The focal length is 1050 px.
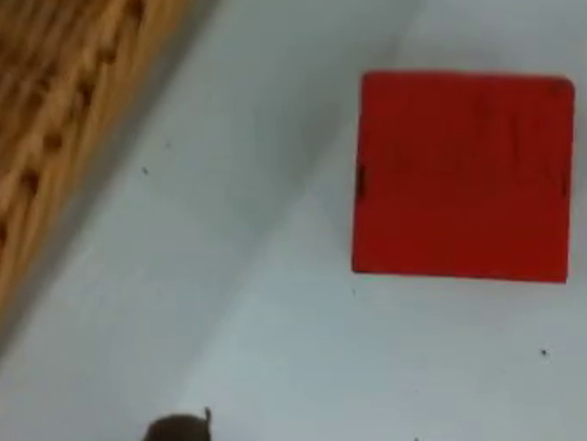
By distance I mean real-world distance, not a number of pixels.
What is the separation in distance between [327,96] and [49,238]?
0.09m

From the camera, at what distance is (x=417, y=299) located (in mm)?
291

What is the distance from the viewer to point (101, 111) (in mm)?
237

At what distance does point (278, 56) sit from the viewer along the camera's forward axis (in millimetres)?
298

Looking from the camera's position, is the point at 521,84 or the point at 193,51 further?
the point at 193,51

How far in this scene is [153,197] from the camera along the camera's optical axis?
0.30 meters

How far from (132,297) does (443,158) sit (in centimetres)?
10.4

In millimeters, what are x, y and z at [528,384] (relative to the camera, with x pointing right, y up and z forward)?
(63, -44, 287)

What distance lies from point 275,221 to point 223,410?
0.06 metres

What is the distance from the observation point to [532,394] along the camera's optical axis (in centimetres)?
28.7

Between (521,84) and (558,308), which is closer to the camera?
(521,84)

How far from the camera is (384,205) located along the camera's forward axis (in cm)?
24.3

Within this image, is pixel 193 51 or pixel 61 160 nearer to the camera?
pixel 61 160

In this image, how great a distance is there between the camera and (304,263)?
0.965 ft

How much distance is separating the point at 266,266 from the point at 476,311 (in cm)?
5.9

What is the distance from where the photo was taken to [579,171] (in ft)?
0.95

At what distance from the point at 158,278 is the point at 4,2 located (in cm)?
8.9

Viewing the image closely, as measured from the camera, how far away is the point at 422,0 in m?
0.29

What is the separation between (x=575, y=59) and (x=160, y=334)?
0.449 ft

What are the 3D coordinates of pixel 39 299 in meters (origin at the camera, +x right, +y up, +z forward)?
(-0.072, -0.023, 0.300)

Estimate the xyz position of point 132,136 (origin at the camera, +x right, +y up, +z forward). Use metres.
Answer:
(-0.046, 0.024, 0.300)
